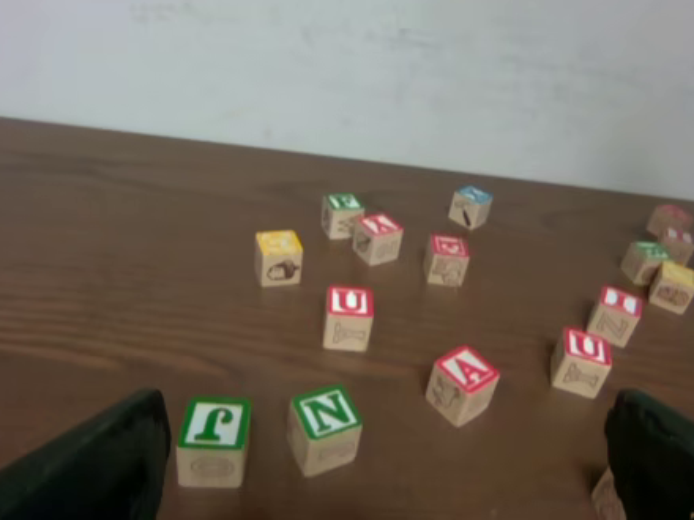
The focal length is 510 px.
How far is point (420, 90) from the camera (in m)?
0.585
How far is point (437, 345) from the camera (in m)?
0.361
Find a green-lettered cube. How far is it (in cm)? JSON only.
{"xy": [325, 423], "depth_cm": 25.5}
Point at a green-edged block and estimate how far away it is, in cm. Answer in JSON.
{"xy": [216, 419], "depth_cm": 24.6}
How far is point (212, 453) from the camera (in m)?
0.234
